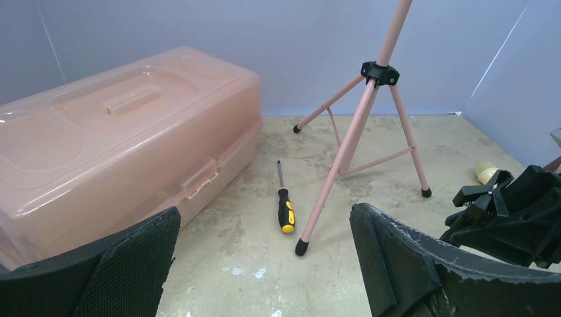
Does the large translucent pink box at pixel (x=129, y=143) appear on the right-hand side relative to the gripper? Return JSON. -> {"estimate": false}
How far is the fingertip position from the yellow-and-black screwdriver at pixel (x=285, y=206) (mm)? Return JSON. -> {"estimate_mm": 383}
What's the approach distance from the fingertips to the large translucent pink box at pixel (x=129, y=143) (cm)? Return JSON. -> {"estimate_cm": 15.6}
